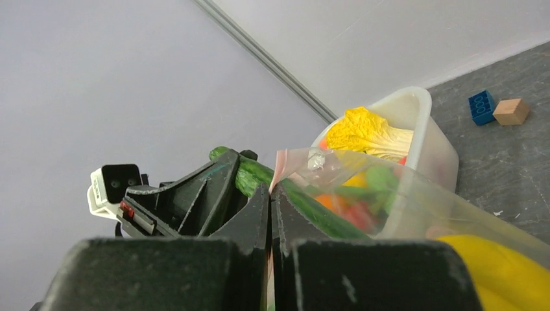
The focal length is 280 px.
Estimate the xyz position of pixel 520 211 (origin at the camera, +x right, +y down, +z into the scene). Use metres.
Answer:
(0.319, 0.071, 0.360)

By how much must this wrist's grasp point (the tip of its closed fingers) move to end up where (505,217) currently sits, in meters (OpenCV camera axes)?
(0.310, 0.064, 0.220)

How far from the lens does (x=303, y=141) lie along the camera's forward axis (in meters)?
0.952

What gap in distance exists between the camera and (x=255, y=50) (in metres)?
0.897

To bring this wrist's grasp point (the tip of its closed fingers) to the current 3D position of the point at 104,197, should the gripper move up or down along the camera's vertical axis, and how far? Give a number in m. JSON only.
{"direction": "down", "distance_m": 0.024}

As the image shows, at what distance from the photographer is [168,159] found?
0.744 metres

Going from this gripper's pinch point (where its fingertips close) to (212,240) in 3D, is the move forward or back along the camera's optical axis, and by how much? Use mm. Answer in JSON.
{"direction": "back", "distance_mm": 115}

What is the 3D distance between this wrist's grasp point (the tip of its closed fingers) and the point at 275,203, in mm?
39

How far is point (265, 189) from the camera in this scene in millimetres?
131

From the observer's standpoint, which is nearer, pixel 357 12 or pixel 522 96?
pixel 522 96

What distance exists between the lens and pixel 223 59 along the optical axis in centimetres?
86.1

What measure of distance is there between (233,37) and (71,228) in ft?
2.243

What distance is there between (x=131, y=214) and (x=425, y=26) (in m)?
0.668

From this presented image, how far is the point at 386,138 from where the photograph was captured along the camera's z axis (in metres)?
0.496

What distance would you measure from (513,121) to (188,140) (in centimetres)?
70.2

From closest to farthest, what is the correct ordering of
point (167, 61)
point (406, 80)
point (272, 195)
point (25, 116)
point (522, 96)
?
point (272, 195) → point (522, 96) → point (25, 116) → point (406, 80) → point (167, 61)

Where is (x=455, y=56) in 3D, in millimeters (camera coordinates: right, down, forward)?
(406, -223, 620)

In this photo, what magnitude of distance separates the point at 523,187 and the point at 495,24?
0.350 metres

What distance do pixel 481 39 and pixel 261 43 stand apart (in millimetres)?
580

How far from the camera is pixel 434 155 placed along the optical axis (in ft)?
1.344

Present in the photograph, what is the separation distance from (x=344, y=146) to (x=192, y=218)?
359 mm

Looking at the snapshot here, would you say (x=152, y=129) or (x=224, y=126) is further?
(x=224, y=126)

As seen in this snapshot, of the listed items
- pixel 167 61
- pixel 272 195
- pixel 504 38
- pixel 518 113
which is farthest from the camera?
pixel 167 61

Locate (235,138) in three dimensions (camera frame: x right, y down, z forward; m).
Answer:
(-0.113, -0.053, 0.841)

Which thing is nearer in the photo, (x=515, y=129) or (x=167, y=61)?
(x=515, y=129)

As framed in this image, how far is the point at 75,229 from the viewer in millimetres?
628

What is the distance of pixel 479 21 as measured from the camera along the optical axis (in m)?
0.545
